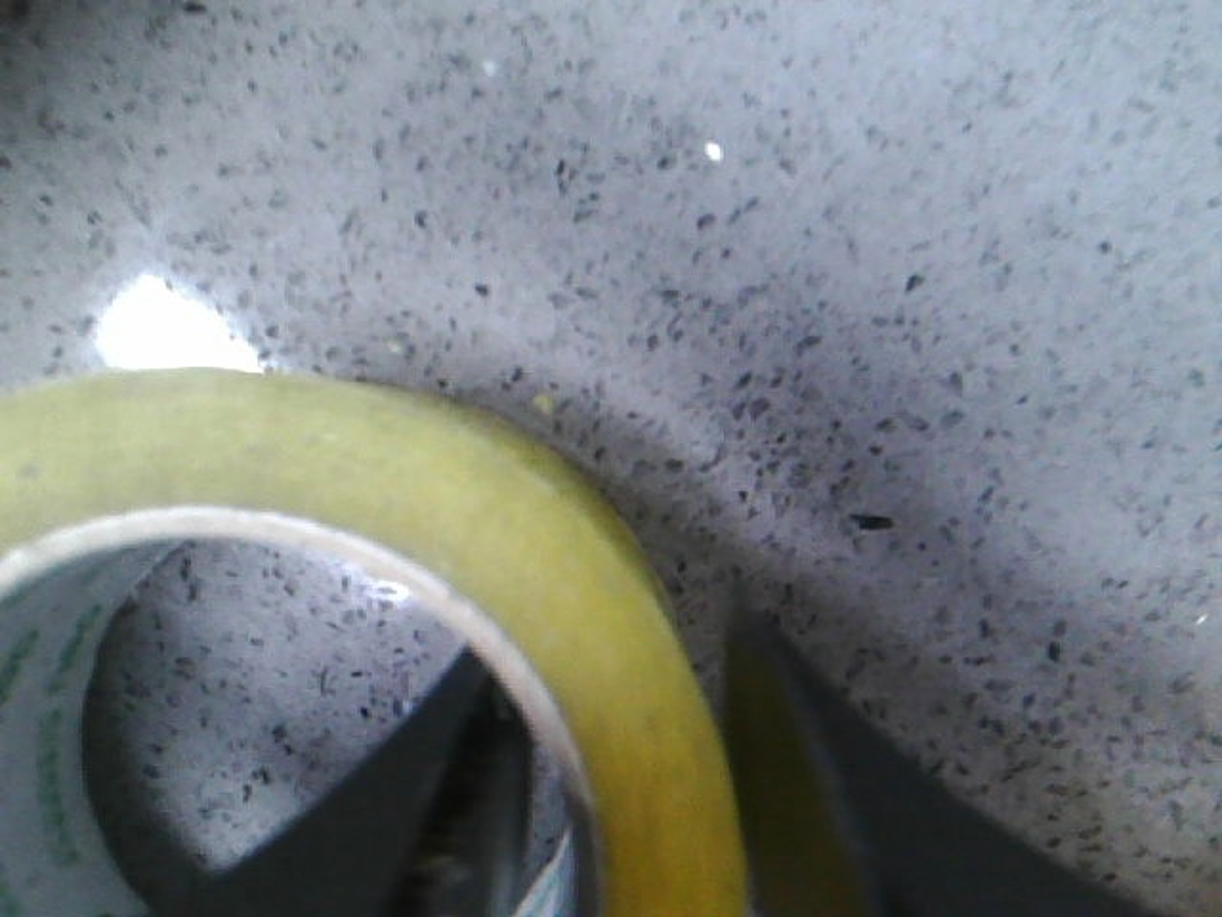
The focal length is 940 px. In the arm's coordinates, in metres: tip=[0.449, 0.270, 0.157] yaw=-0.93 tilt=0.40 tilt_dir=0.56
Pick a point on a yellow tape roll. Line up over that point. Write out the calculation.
Yellow tape roll: at (125, 459)
Going straight down, the gripper lands at: (628, 694)
Gap right in the picture: about -0.051 m
Gap up in the picture: about 0.030 m
Picture right, in the arm's axes = (cos(yaw), sin(yaw)) = (cos(-0.93), sin(-0.93)) = (0.598, -0.802)
Picture up, in the arm's axes = (-sin(yaw), cos(yaw)) = (0.802, 0.598)
Move = gap right * picture right + gap up * picture up = -0.051 * (0.598, -0.802) + 0.030 * (0.802, 0.598) = (-0.006, 0.059) m
Goal = tip + move = (0.449, 0.270) + (-0.006, 0.059) = (0.443, 0.329) m
Distance to move = sqrt((-0.006)^2 + 0.059^2) = 0.059 m
Lined up already (within 0.02 m)? 0.059 >= 0.02, so no
